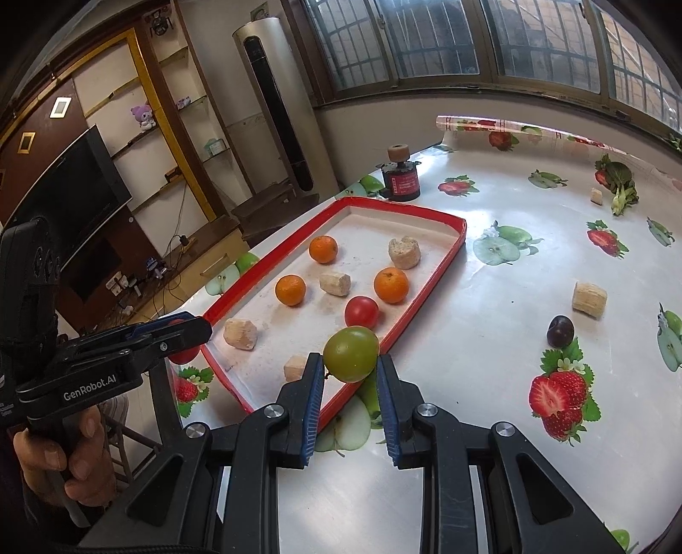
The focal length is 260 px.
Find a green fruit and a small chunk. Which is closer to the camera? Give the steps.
Green fruit: at (351, 350), depth ~ 11.6 cm
Small chunk: at (403, 252), depth ~ 26.9 cm
Depths: 11.6 < 26.9
Answer: green fruit
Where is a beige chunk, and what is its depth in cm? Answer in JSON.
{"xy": [240, 333], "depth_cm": 25.2}
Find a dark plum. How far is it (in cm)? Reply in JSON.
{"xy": [562, 331], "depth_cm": 16.2}
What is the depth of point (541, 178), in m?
0.366
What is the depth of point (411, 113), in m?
1.271
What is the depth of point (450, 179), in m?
0.428
